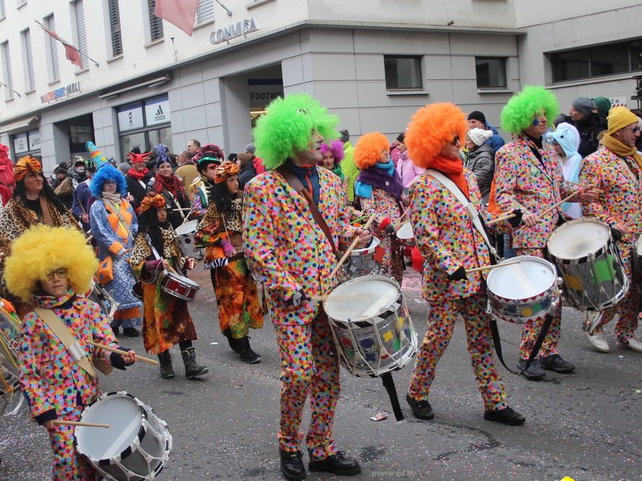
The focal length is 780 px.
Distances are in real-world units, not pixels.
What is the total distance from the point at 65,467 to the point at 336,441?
6.01 ft

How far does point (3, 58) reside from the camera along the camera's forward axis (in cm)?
3135

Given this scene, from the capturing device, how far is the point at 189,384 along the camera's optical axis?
21.6 feet

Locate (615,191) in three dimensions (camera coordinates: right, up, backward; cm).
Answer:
(233, 39, -620)

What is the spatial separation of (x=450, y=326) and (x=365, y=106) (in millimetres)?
11831

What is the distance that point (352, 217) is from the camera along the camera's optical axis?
4519 mm

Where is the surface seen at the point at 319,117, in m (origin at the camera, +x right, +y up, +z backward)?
(-0.01, 0.67, -4.28)

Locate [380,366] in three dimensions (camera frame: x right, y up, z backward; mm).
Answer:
(308, -649, -4047)

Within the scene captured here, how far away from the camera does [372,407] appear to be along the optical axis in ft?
18.3

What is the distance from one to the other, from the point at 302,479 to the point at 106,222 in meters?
4.28

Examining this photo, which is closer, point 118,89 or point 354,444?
point 354,444

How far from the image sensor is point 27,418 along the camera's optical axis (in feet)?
19.9

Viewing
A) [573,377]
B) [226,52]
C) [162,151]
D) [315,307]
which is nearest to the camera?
[315,307]

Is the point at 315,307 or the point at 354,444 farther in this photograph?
the point at 354,444

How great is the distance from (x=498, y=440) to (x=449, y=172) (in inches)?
65.6

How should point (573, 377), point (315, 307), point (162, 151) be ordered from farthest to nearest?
point (162, 151), point (573, 377), point (315, 307)

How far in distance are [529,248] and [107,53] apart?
1965cm

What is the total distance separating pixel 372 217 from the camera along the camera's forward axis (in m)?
4.52

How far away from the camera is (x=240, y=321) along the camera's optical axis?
699 cm

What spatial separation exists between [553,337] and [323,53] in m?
10.7

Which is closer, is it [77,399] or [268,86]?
[77,399]

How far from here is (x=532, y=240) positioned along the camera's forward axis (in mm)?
5838

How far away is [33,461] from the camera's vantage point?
16.7ft
